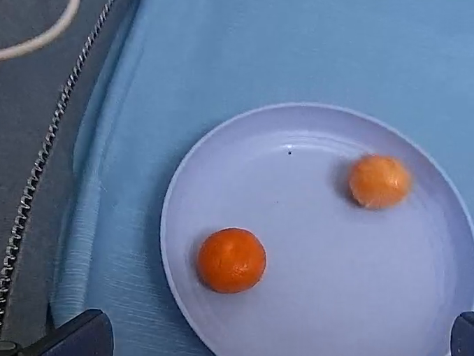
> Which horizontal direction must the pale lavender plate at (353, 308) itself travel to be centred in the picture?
left
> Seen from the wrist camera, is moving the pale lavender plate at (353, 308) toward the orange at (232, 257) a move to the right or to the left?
left
